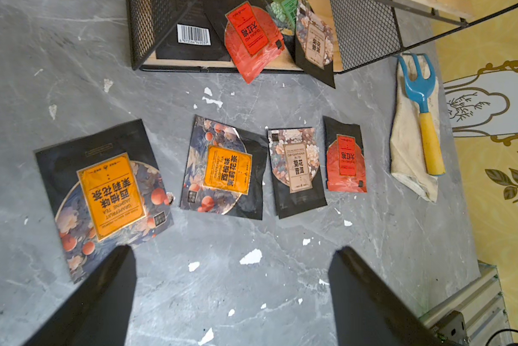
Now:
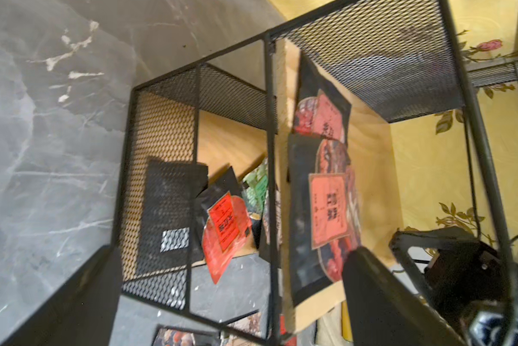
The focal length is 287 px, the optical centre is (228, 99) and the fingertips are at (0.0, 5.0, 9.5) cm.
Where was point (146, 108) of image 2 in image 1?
out of view
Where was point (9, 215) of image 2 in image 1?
out of view
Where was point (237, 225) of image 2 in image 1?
[265, 35]
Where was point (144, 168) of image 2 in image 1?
out of view
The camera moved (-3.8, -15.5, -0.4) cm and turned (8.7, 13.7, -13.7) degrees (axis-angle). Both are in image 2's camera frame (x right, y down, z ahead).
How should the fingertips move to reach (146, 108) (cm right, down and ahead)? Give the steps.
In image 1: out of view, so can't triangulate
Estimated depth ~ 27.4 cm
Right of the camera = (x - centre x) * depth / focal length = (146 - 228) * 27.4 / 287 = -7.8 cm
Down from the camera = (y - centre y) * depth / focal length = (108 - 99) * 27.4 / 287 = 0.9 cm
Offset = (right, down, depth) - fingertips = (-7.8, 0.9, 27.4) - (0.0, 5.0, 9.5) = (-7.8, -4.1, 17.9) cm
Would closing now pinch that exact spot? no
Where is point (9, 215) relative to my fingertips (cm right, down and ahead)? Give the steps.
In image 1: out of view, so can't triangulate
Estimated depth ~ 19.3 cm
Right of the camera ~ -14.8 cm
Down from the camera ~ 7.3 cm
Offset = (right, down, depth) - fingertips = (-14.8, 7.3, 19.3) - (0.0, 5.0, 9.5) = (-14.8, 2.3, 9.8) cm
Would closing now pinch that exact spot? no
